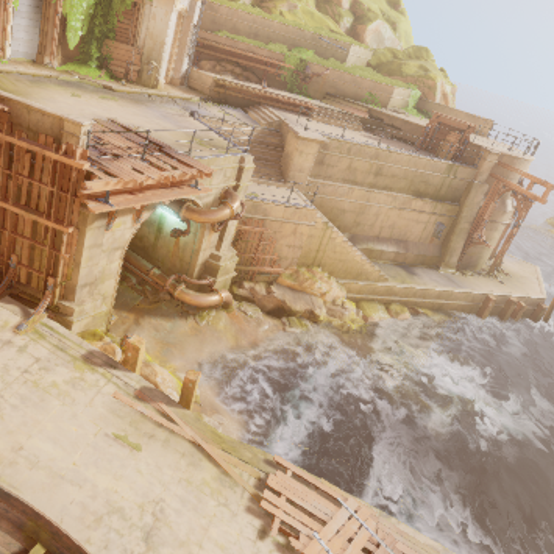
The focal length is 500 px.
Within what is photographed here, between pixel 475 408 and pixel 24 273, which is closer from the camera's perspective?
pixel 24 273

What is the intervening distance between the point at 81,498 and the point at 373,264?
17.5 metres

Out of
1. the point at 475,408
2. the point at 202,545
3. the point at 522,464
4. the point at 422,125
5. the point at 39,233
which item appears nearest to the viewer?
the point at 202,545

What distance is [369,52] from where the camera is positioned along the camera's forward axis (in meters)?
33.6

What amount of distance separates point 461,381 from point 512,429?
2.68 metres

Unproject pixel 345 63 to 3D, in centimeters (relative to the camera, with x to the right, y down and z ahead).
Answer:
(420, -1332, 3033)

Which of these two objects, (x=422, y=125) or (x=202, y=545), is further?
(x=422, y=125)

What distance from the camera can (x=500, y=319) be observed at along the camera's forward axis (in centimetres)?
2974

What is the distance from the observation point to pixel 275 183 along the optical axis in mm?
22482

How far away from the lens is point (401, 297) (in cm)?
2619

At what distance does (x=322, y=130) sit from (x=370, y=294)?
27.9 feet

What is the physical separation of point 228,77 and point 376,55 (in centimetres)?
1325

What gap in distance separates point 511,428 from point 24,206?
20599 mm

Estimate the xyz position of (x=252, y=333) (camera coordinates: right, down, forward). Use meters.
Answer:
(-1.07, 2.20, 20.55)

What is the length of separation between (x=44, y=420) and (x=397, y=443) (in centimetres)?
1245

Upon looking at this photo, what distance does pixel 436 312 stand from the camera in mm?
27743

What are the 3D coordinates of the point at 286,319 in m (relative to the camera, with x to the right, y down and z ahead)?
(0.34, 1.74, 22.02)

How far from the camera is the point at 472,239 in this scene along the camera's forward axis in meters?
29.3

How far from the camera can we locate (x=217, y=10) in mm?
27039

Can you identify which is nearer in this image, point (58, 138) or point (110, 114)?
point (58, 138)

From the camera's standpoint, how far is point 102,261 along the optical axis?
14517 mm

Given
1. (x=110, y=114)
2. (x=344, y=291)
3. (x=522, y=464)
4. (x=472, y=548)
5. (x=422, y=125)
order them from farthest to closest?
(x=422, y=125)
(x=344, y=291)
(x=522, y=464)
(x=110, y=114)
(x=472, y=548)

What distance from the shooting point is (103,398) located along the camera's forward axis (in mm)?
12698
